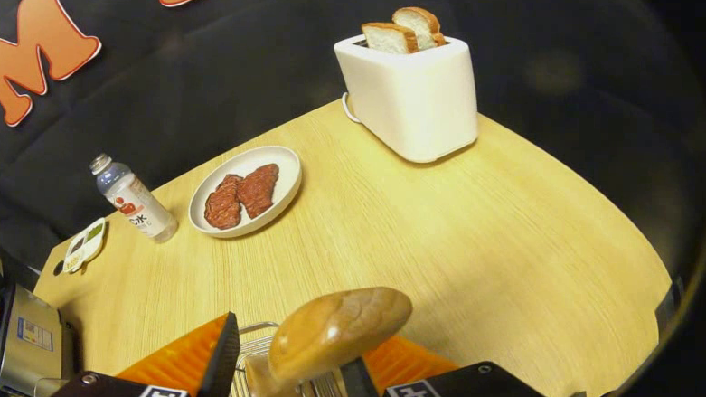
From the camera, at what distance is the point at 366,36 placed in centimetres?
34.4

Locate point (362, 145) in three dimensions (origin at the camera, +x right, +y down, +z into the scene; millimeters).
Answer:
(16, -93, 450)

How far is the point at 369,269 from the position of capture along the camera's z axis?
286 mm

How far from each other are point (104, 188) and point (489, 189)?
1.721ft

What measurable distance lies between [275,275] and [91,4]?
664mm

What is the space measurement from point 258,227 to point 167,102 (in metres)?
0.39

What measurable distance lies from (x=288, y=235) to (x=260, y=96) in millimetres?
384

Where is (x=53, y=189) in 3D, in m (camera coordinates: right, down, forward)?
(-0.777, -0.020, 0.461)

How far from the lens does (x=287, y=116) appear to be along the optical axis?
24.34 inches

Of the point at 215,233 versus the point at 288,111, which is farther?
the point at 288,111

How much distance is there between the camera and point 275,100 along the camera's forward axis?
0.58 m

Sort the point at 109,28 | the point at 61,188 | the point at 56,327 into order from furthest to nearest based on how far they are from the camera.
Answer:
the point at 61,188 → the point at 109,28 → the point at 56,327

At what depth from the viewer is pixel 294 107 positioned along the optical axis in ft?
2.00

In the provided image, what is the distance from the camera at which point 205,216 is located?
0.40 meters

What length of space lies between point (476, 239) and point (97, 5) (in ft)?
2.48

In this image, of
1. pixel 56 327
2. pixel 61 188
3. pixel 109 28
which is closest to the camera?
pixel 56 327

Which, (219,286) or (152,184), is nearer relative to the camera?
(219,286)

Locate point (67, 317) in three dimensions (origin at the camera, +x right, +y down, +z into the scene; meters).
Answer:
(-0.518, 0.282, 0.304)

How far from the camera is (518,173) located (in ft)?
1.04

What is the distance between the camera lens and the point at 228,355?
0.10 metres

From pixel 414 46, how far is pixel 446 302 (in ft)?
0.95

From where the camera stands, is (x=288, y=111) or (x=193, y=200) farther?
(x=288, y=111)

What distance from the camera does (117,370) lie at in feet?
0.73
